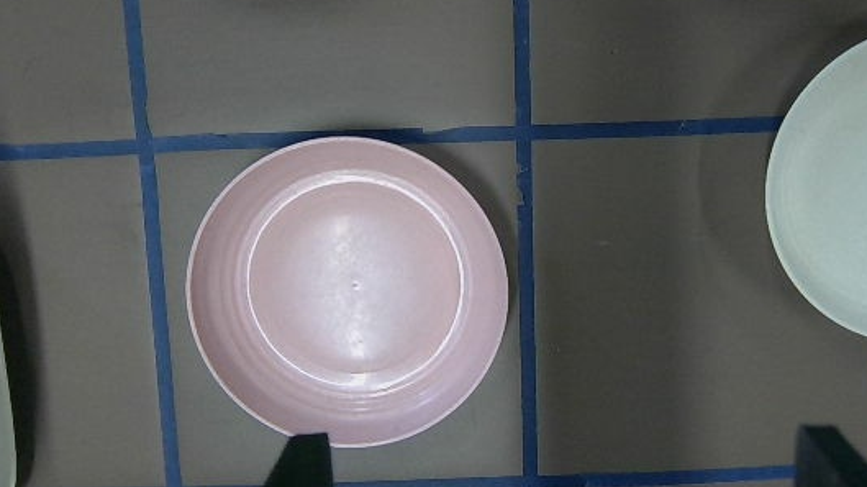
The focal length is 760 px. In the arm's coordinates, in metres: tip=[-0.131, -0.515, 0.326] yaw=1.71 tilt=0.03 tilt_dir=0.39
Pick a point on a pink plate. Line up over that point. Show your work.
Pink plate: at (348, 286)
Going straight down, the gripper lands at: (515, 195)
Gap right in the picture ≈ -0.111 m
Gap up in the picture ≈ -0.059 m
Picture right, in the arm's axes = (cos(yaw), sin(yaw)) = (cos(1.71), sin(1.71)) = (-0.139, 0.990)
Picture up, in the arm's axes = (-sin(yaw), cos(yaw)) = (-0.990, -0.139)
Move = gap right × picture right + gap up × picture up = -0.111 × (-0.139, 0.990) + (-0.059) × (-0.990, -0.139) = (0.074, -0.102) m
Target = tip + move = (-0.131, -0.515) + (0.074, -0.102) = (-0.057, -0.617) m
Distance to move = √(0.074² + (-0.102)²) = 0.126 m
Lined up already (within 0.02 m)? 0.126 ≥ 0.02, so no
